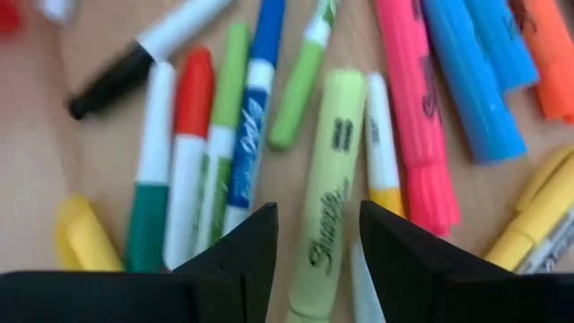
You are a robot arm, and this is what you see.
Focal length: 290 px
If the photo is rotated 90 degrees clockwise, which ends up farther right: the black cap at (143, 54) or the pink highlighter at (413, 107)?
the black cap
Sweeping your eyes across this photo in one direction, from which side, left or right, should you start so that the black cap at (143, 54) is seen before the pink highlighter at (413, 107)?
left
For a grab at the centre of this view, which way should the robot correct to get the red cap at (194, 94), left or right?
left
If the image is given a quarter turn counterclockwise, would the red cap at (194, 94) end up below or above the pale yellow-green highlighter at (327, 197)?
below
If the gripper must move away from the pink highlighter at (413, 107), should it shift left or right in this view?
left
